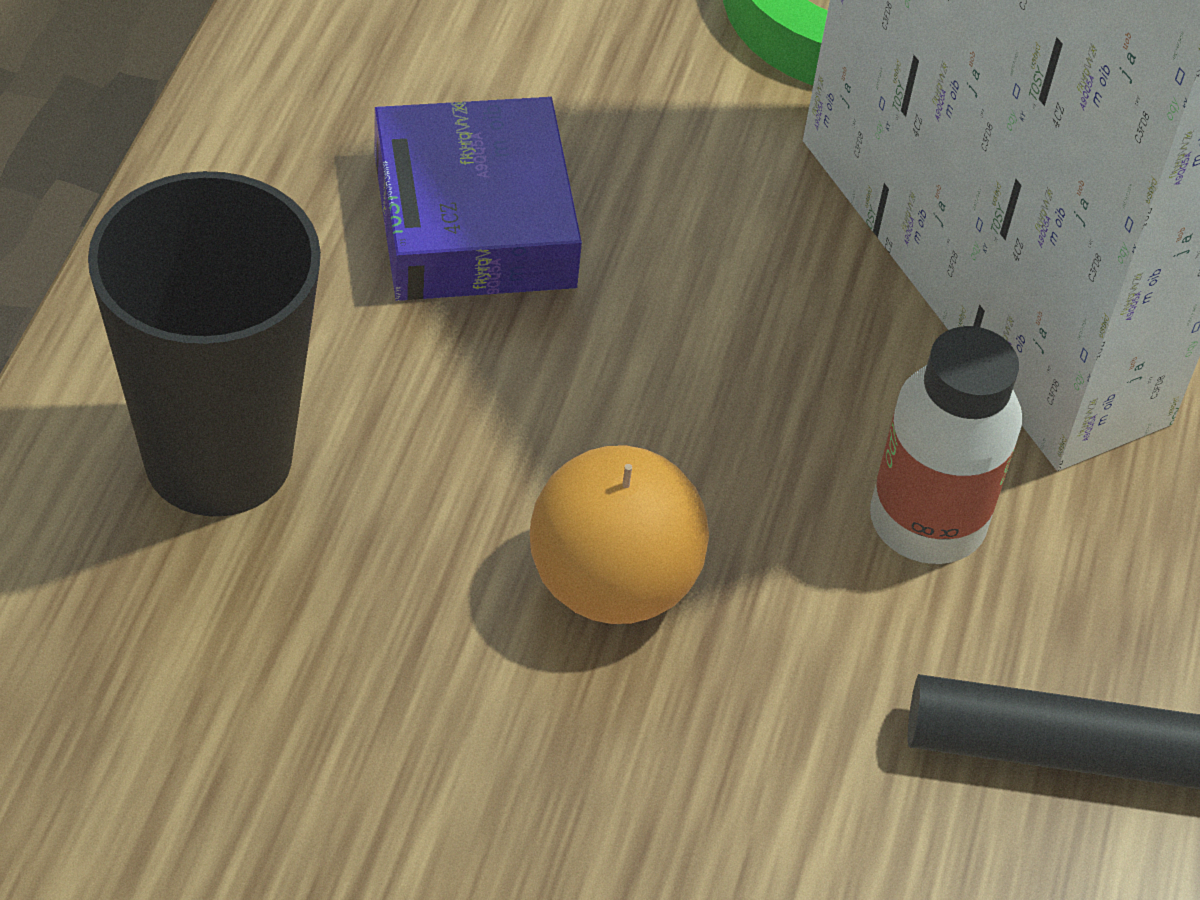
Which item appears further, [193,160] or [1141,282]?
[193,160]

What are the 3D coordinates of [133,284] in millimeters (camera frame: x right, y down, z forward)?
(-158, -56, 888)

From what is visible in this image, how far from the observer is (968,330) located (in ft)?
2.907

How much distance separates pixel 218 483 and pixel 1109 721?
0.313 metres

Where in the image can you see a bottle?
[949,448]

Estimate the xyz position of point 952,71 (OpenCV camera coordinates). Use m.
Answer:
(0.126, -0.135, 0.934)

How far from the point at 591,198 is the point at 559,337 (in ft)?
0.240

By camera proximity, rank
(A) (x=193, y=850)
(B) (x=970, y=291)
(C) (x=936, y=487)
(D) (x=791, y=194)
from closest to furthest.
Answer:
(A) (x=193, y=850) < (C) (x=936, y=487) < (B) (x=970, y=291) < (D) (x=791, y=194)

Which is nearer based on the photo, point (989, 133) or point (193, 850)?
point (193, 850)

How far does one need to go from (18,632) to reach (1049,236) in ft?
1.245

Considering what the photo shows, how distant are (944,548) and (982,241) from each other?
0.116 metres

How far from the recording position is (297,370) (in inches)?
34.61

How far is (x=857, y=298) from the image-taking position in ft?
3.311

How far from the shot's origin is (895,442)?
2.967 feet

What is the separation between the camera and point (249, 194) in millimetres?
878

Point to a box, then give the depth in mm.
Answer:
(476,198), 989 mm

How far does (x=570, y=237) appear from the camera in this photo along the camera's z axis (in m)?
0.980

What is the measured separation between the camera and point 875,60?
3.221 feet

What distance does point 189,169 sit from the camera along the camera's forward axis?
1024 millimetres
